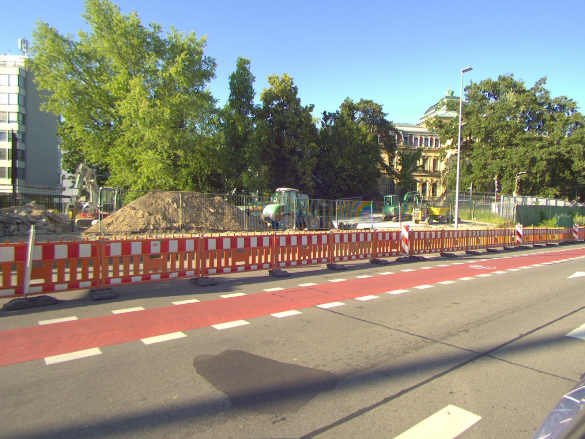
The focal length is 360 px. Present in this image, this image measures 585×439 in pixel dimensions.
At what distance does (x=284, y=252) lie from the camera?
13612 millimetres

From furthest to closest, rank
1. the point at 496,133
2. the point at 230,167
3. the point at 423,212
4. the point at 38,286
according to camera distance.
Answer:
the point at 496,133 > the point at 230,167 > the point at 423,212 > the point at 38,286

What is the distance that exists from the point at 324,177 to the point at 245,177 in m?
11.2

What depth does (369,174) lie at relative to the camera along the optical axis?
45164 mm

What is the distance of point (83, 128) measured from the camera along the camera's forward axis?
42.8m

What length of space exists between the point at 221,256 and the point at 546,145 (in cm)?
5864

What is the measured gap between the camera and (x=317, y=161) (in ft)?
149

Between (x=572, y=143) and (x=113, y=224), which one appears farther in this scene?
(x=572, y=143)

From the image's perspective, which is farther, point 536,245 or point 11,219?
point 536,245

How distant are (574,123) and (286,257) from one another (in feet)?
183

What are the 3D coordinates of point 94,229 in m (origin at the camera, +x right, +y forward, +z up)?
(-9.11, 16.44, -0.45)

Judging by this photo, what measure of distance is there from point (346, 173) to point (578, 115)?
32534mm

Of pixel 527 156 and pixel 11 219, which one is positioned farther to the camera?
pixel 527 156

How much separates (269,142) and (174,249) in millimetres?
36841

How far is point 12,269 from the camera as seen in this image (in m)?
8.68

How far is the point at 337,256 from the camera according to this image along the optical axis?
37.5 feet

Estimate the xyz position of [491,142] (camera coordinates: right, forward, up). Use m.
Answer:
(30.34, 56.00, 11.25)

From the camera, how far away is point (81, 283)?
6.87m

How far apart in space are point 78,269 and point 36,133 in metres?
75.5

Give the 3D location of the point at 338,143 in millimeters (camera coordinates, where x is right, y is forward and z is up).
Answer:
(5568, 44475, 8953)

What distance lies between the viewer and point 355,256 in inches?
473

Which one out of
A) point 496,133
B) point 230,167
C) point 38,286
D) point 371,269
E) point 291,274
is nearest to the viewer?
point 38,286

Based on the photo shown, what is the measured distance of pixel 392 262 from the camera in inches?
489
